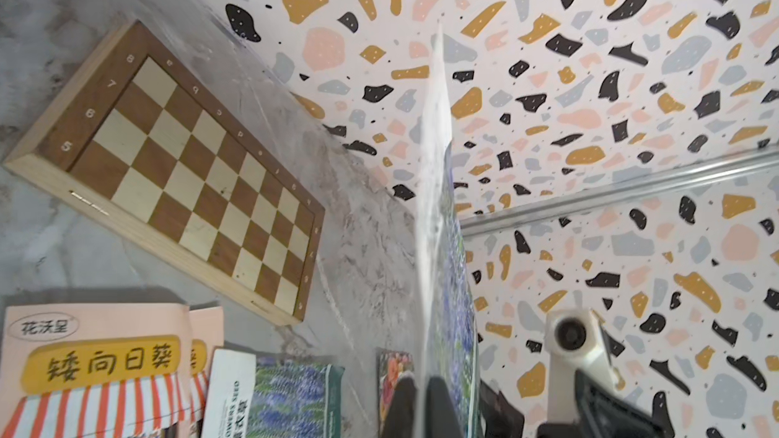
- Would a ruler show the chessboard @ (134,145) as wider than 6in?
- no
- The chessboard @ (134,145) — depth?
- 10.8in
